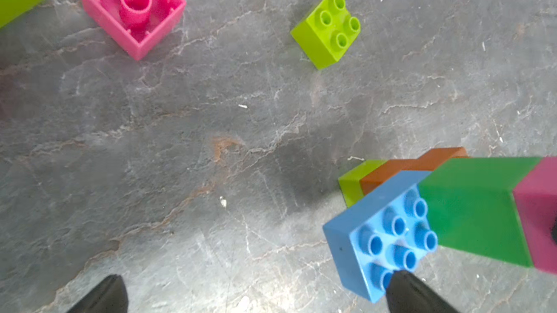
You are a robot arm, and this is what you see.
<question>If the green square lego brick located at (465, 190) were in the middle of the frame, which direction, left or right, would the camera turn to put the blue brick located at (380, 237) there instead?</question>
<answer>left</answer>
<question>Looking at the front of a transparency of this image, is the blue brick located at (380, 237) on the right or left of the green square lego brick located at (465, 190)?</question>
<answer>left</answer>
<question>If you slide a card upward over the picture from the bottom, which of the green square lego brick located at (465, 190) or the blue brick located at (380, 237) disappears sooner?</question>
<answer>the blue brick</answer>
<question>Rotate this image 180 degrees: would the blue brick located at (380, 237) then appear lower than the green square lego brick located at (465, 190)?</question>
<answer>no</answer>
